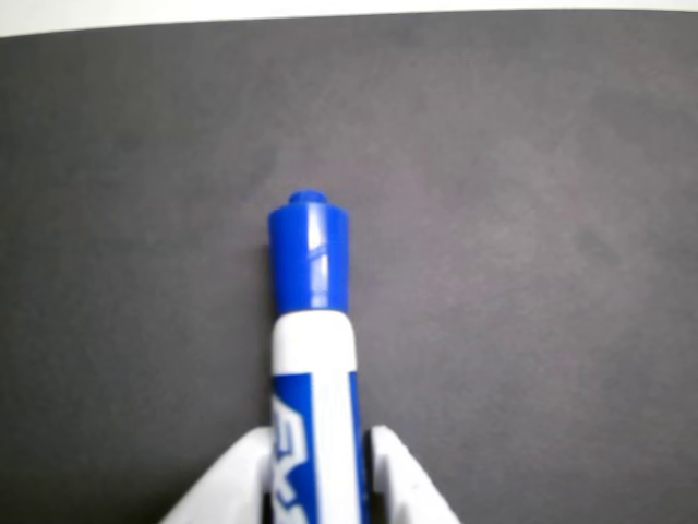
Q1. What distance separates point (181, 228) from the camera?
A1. ~8.9 cm

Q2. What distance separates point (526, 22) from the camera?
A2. ~10.6 cm

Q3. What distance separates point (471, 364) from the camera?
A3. ~8.2 cm

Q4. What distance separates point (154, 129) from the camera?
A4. ~9.5 cm

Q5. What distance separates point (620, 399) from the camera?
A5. ~8.1 cm

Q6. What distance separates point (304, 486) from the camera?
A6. ~6.0 cm

